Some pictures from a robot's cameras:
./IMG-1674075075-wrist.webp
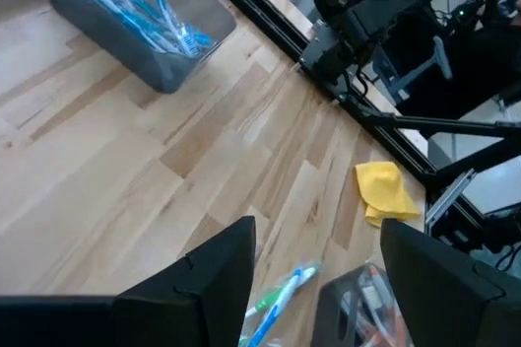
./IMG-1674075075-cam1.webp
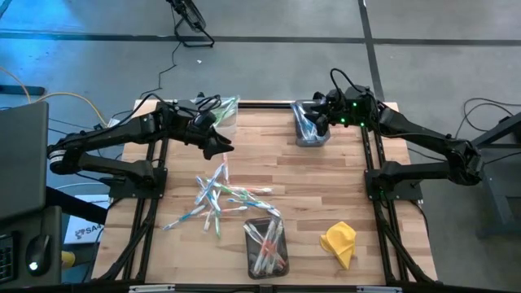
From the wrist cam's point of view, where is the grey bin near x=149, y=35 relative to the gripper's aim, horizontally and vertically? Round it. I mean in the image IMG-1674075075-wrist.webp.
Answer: 7 in left / 4 in up.
